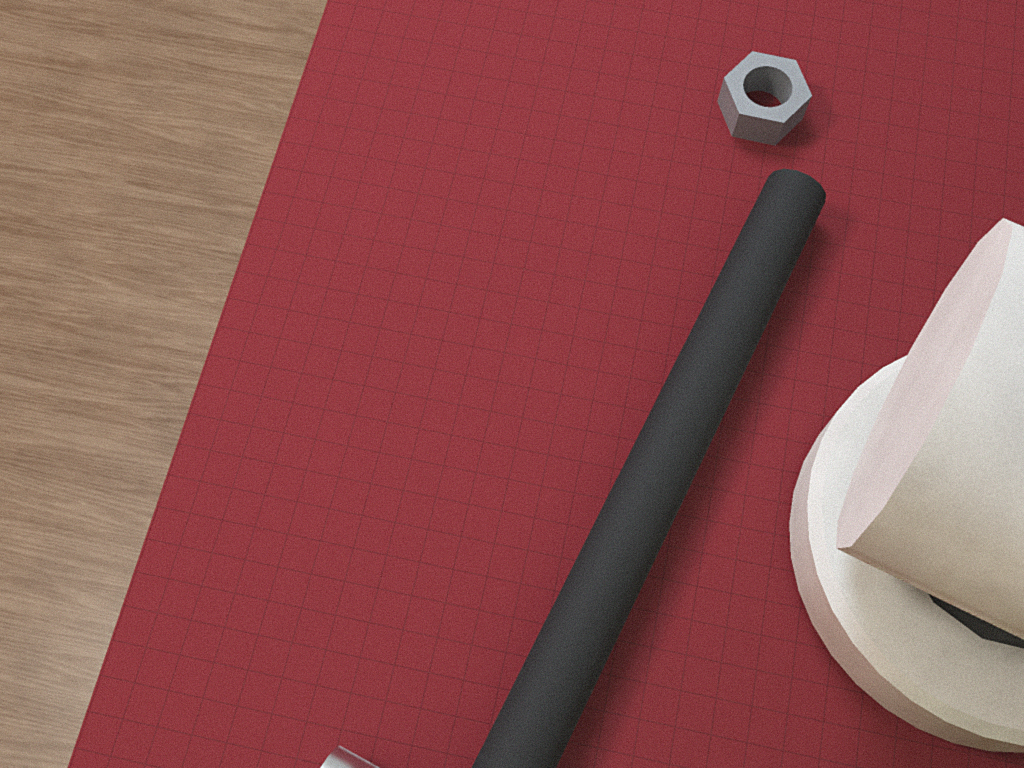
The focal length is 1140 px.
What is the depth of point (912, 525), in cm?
30.0
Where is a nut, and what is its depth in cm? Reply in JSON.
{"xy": [771, 81], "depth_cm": 48.4}
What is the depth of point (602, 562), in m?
0.391
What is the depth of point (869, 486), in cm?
33.8
